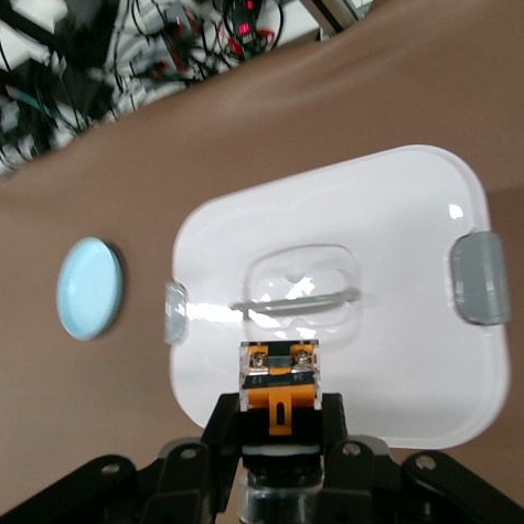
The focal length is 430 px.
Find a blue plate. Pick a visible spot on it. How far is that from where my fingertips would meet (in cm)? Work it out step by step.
Where the fingertips would meet: at (280, 416), depth: about 16.4 cm
Blue plate: at (88, 297), depth: about 77.4 cm
Ahead = object depth - fingertip depth = 77.4 - 16.4 = 61.0 cm
Right of the fingertips: about -38.9 cm
Down from the fingertips: about 0.6 cm
Straight-line distance = sqrt(ahead^2 + right^2 + down^2) = sqrt(61.0^2 + (-38.9)^2 + 0.6^2) = 72.4 cm
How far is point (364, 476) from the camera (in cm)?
10.5
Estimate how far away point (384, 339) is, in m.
0.328
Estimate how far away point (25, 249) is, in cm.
94.9
